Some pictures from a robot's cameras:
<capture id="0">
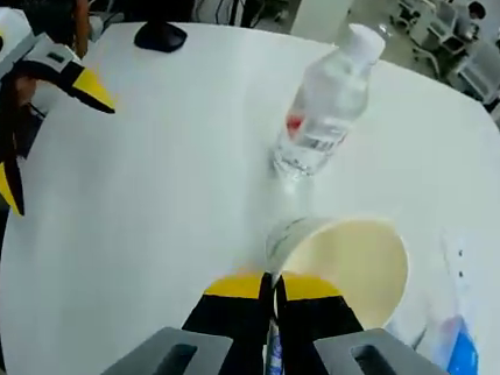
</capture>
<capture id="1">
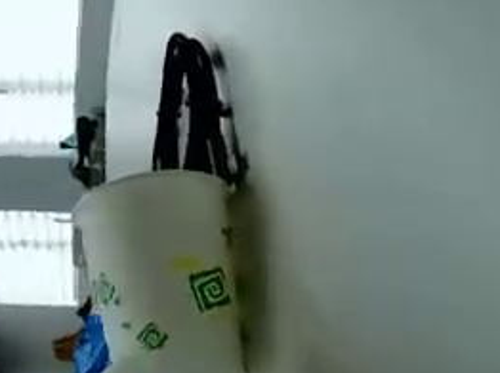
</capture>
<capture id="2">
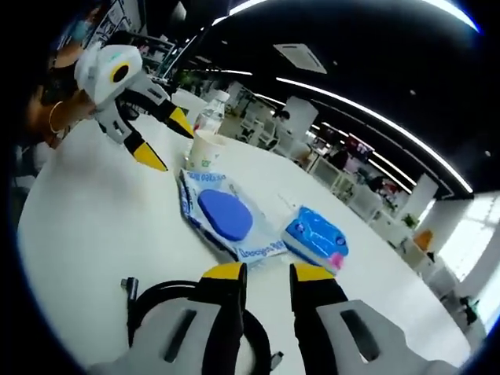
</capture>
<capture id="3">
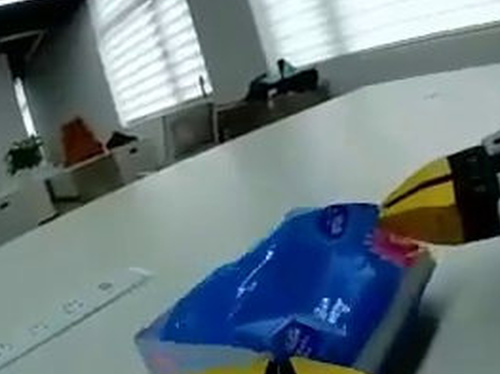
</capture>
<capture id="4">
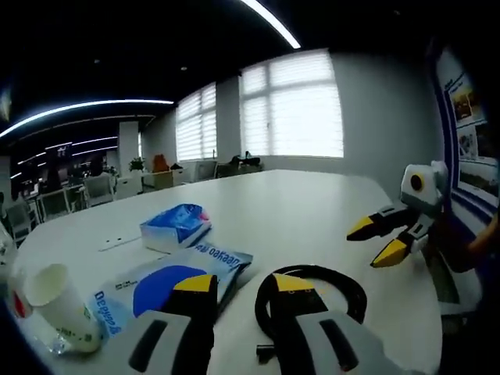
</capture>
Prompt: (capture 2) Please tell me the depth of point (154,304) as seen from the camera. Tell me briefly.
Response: Around 10.0 centimeters.

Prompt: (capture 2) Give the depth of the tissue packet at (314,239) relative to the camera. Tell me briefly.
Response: Roughly 26.5 centimeters from the viewpoint.

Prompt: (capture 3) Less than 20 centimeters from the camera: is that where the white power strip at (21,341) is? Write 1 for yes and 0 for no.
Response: 0

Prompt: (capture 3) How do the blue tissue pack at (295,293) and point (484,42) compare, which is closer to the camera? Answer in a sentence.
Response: The blue tissue pack at (295,293) is closer.

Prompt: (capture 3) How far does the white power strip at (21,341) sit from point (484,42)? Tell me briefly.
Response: Roughly 225.8 centimeters.

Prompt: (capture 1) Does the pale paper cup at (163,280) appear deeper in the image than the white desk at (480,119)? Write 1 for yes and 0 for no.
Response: 1

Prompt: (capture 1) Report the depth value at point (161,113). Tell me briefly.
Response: 29.8 centimeters.

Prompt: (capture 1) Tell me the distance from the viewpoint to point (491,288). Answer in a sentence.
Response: It's 7.2 centimeters away.

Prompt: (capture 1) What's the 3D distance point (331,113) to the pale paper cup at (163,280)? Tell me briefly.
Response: Around 8.6 centimeters, point to point.

